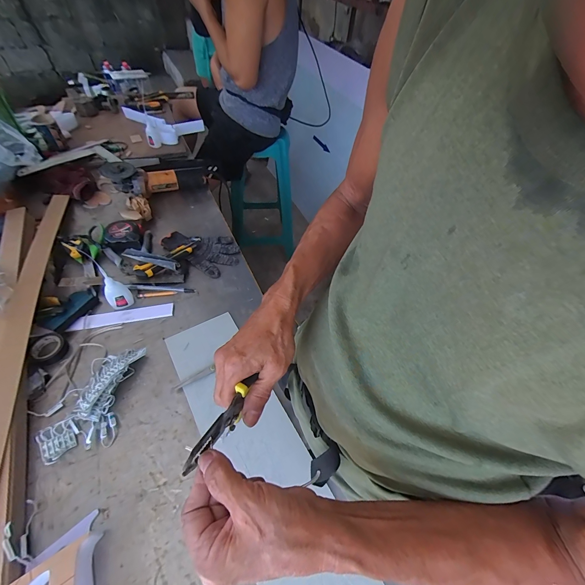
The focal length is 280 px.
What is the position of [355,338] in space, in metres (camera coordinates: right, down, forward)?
(0.065, 0.047, 0.293)

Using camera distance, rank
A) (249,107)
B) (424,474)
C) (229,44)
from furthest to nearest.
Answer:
(249,107) > (229,44) > (424,474)

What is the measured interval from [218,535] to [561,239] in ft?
0.943

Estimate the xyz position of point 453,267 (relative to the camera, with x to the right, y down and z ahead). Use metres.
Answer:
(0.109, -0.017, 0.190)

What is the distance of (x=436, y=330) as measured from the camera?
0.214 m

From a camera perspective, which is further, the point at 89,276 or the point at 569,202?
the point at 89,276

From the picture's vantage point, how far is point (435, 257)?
0.202 metres

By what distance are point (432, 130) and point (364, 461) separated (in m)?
0.296

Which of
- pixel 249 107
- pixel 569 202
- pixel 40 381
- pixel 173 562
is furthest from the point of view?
pixel 249 107

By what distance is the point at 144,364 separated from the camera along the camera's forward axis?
1.762 ft

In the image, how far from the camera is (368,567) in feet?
0.661

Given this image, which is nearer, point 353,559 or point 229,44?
point 353,559

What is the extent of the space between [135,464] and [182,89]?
151.0 centimetres

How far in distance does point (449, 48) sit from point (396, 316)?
0.641 ft

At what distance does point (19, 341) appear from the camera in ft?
1.688

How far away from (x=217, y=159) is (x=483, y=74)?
0.993m

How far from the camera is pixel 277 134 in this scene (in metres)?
1.255

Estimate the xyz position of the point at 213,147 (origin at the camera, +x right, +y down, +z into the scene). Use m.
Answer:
(-0.303, -0.558, 1.084)

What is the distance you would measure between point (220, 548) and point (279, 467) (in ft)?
0.843

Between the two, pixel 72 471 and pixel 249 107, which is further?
pixel 249 107

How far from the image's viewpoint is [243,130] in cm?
110.9

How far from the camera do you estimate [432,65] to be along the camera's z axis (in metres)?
0.197

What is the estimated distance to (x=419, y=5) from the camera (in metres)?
0.196
